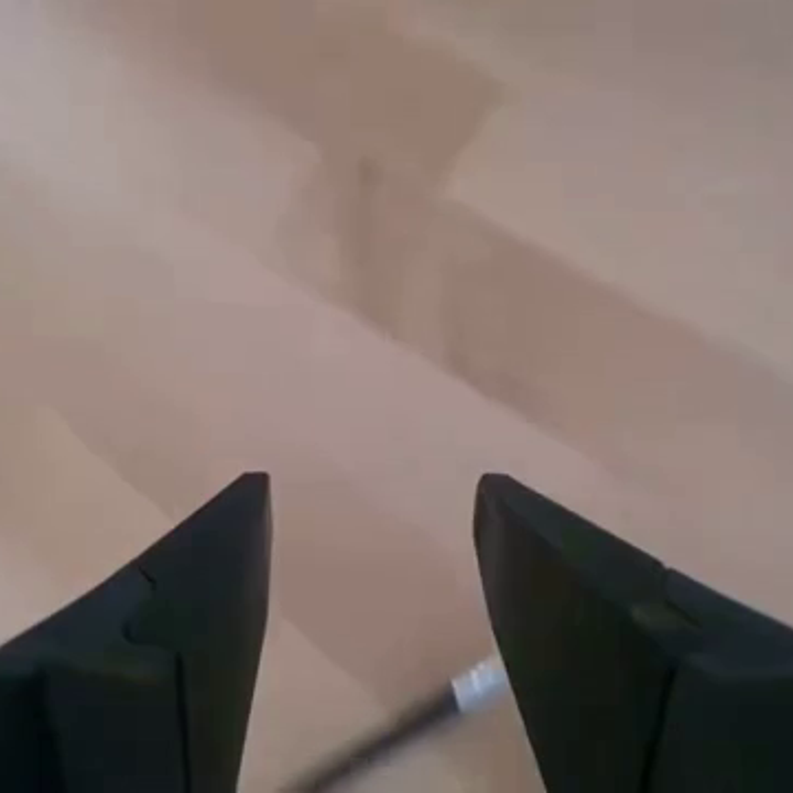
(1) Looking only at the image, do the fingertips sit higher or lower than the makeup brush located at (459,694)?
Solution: Higher
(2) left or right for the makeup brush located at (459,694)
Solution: Right
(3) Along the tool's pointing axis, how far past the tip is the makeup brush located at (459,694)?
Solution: 2.4 inches
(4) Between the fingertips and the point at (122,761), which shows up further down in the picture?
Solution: The point at (122,761)
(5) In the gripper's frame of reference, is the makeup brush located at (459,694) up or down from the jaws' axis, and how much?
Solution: Down 3.7 inches
